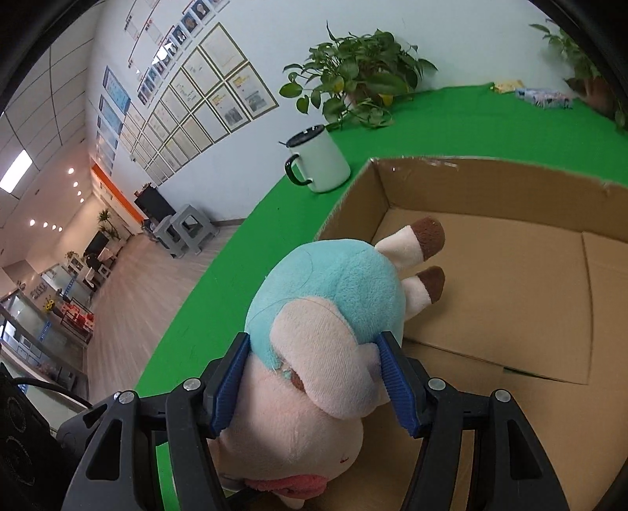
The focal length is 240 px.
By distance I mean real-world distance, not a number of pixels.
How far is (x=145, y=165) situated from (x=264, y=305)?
11.959 ft

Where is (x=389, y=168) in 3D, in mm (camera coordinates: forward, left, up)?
(258, -89, 123)

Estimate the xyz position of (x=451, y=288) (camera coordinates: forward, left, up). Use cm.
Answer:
(20.1, -12.8, -1.5)

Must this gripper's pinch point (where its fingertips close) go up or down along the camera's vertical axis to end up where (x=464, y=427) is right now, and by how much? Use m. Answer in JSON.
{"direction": "down", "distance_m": 0.019}

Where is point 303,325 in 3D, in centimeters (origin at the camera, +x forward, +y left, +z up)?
(9.1, 0.4, -2.0)

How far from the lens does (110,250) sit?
15.710ft

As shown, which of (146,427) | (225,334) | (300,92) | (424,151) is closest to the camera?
(146,427)

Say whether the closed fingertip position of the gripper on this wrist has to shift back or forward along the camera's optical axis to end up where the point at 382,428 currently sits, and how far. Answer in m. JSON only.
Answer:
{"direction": "forward", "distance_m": 0.028}

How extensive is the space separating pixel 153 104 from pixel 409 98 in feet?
7.248

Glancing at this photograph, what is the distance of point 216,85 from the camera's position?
1.123 m

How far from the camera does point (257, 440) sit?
0.073 metres

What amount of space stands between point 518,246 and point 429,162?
0.134 m

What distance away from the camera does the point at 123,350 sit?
2220 millimetres

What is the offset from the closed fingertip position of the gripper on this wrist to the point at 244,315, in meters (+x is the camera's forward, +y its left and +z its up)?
(0.206, 0.102, -0.025)

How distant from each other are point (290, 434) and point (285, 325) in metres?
0.043

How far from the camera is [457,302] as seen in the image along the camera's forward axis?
7.46 inches

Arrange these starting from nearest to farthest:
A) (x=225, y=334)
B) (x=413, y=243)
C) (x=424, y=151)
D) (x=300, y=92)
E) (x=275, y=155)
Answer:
(x=413, y=243)
(x=225, y=334)
(x=424, y=151)
(x=300, y=92)
(x=275, y=155)

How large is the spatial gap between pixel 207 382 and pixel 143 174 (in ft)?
12.806

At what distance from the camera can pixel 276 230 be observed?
44.1 cm

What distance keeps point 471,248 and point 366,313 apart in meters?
0.182

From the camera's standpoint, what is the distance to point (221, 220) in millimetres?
2758

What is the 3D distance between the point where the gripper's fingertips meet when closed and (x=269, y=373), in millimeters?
44

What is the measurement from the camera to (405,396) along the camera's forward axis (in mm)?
73

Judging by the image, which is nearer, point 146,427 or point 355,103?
point 146,427

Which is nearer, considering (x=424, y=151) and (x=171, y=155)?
(x=424, y=151)

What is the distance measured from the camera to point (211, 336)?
0.341m

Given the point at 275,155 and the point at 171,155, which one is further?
the point at 171,155
